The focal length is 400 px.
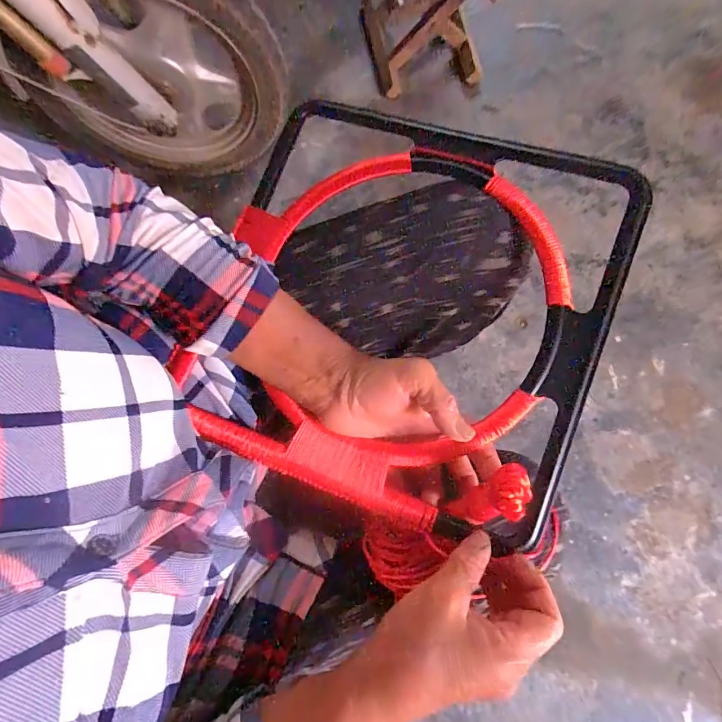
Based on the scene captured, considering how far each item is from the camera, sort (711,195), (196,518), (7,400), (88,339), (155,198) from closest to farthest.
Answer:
(7,400), (88,339), (196,518), (155,198), (711,195)

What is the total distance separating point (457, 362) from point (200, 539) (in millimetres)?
568

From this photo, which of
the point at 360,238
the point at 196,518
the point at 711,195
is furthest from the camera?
the point at 711,195

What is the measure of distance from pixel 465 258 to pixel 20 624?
351 millimetres

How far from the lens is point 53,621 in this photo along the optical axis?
192 mm

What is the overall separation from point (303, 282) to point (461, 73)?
2.676 ft

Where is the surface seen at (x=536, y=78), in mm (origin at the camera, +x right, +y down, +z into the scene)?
(408, -656, 940)

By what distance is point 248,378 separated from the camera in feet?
1.236

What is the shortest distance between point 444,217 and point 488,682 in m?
0.328

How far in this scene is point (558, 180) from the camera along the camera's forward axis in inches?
31.24

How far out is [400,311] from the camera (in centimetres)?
35.4

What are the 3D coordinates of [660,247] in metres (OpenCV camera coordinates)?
(0.600, -0.228, 0.811)

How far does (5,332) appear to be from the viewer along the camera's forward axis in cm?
19.0

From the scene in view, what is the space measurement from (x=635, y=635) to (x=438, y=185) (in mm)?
766

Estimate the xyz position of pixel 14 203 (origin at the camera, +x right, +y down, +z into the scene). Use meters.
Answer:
(-0.194, -0.088, 0.226)

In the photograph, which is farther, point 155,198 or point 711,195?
point 711,195

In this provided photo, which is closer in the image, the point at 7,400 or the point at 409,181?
the point at 7,400

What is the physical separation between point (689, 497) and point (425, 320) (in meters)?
0.666

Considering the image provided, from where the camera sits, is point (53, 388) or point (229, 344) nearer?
point (53, 388)

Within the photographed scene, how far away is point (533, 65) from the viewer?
94.2 centimetres

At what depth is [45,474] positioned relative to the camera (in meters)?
0.198

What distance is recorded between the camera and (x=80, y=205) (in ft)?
0.862

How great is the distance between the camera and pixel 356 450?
1.079ft
